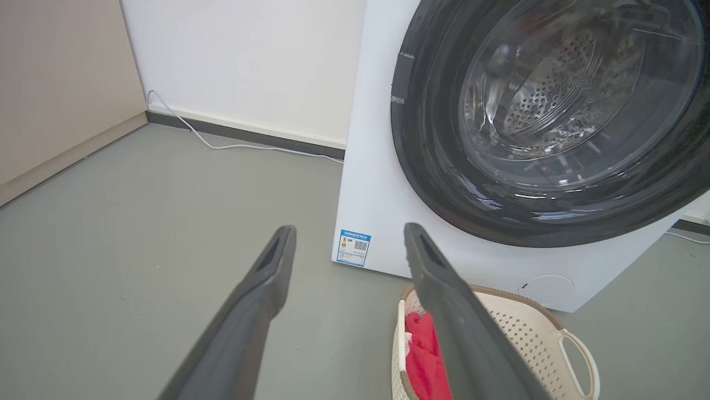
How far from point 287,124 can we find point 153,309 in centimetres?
79.5

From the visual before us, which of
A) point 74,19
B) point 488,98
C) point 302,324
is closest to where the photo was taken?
point 488,98

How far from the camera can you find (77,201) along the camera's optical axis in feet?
2.39

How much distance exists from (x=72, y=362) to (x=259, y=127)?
3.005ft

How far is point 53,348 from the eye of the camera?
442mm

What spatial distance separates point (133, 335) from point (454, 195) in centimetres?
63.4

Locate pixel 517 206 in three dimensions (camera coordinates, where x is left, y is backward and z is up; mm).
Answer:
(-275, -449, -26)

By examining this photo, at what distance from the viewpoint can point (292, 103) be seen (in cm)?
106.9

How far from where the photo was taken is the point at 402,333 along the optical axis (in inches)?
15.86

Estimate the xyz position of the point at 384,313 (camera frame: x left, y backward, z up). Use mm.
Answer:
(-68, -587, -265)

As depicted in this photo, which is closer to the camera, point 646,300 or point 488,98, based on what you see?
point 488,98

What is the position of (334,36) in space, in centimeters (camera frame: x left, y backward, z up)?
(5.9, -90.1, 51.5)

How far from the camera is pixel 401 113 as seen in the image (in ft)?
1.31

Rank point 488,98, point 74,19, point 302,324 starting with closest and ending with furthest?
point 488,98 < point 302,324 < point 74,19

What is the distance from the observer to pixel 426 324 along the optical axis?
17.84 inches

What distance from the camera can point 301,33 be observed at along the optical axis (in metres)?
0.91

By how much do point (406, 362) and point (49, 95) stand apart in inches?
43.97

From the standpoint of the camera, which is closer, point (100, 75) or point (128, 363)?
point (128, 363)

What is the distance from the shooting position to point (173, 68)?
1.04 meters

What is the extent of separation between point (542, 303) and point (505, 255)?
7.62 inches

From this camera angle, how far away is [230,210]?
0.79 m

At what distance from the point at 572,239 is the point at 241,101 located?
1.13m

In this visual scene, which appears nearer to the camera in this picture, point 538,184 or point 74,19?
point 538,184
